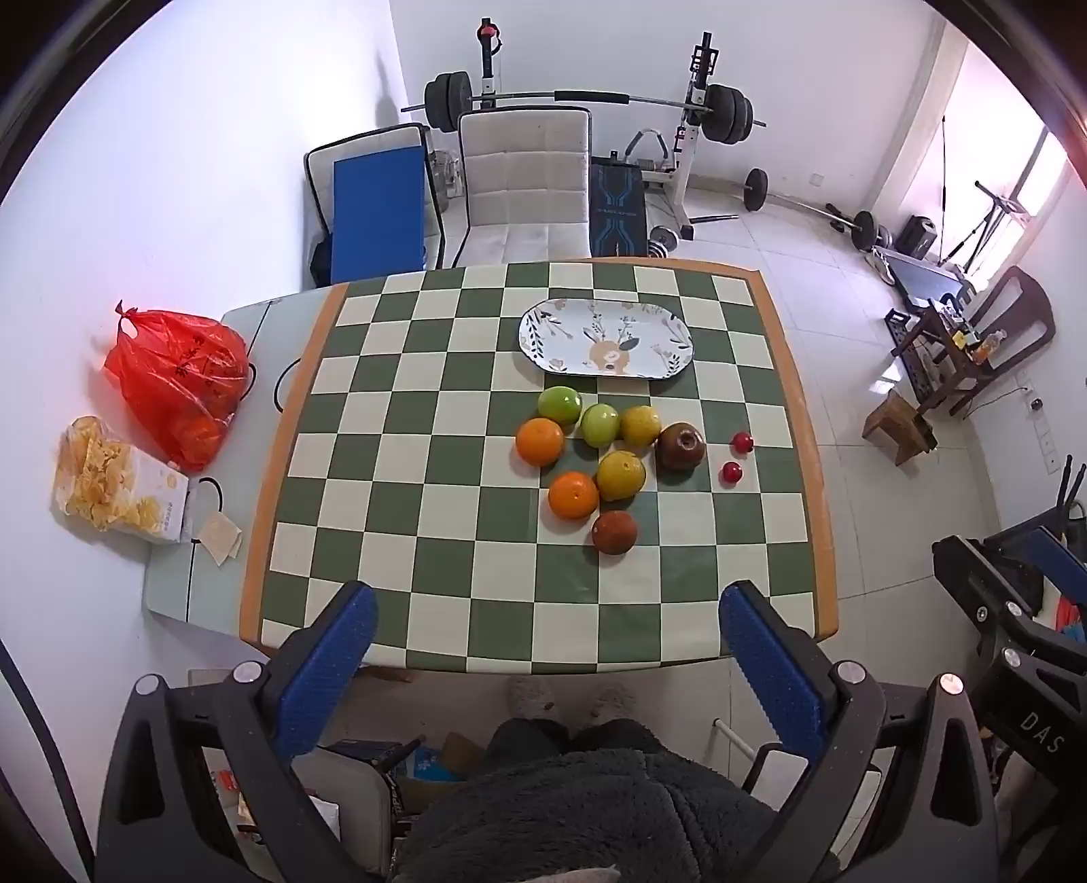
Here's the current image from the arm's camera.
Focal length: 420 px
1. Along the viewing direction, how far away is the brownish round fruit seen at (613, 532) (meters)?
0.496 meters, roughly.
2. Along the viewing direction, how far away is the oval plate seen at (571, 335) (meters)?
0.665 meters, roughly.
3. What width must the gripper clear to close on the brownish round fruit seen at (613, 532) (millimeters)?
About 57 millimeters, judging by the image.
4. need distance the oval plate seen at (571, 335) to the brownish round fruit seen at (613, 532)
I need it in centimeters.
I get 33.9 centimeters.
